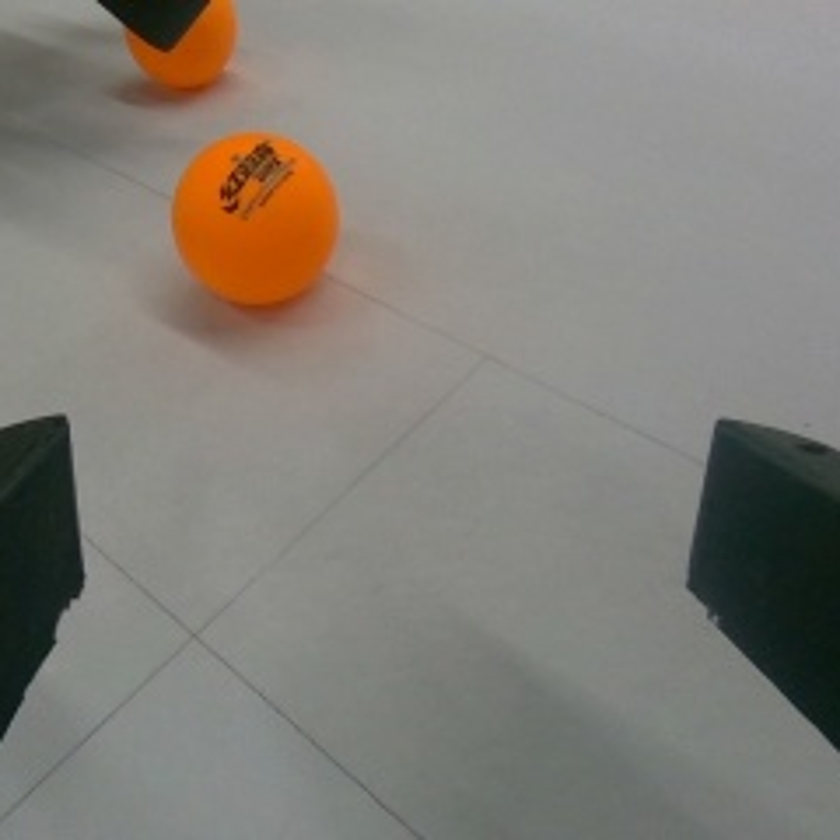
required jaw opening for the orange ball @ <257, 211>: 4 centimeters
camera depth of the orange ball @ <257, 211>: 17 centimeters
